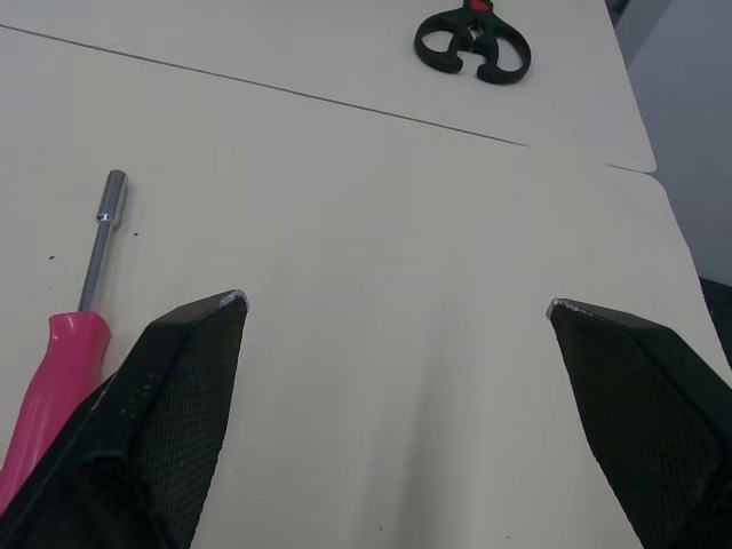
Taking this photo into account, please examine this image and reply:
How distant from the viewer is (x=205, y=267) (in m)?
0.205

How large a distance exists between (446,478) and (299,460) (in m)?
0.054

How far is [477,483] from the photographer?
0.533 feet

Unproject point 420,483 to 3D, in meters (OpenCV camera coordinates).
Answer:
(0.021, 0.073, 0.161)

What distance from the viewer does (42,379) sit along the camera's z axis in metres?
0.153

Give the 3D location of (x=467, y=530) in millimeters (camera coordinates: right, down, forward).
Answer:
(36, 86, 153)

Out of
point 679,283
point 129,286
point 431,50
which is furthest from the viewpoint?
point 431,50

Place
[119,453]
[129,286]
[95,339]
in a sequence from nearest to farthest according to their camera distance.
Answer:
[119,453]
[95,339]
[129,286]

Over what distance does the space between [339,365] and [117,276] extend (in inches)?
4.13

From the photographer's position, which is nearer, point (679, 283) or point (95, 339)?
point (95, 339)

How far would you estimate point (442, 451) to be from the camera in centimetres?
16.8

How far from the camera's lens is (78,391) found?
15.5 cm

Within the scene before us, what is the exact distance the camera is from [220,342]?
0.084 meters

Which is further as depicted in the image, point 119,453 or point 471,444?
point 471,444

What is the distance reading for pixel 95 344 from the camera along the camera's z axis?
6.56 inches

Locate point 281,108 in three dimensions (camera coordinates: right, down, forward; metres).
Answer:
(-0.052, -0.110, 0.287)

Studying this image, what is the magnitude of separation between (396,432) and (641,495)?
0.356ft

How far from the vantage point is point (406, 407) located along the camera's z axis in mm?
177

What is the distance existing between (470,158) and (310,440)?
20.1 cm

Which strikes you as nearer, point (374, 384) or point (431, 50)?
point (374, 384)

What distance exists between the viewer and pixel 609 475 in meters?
0.078

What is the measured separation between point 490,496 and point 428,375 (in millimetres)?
50
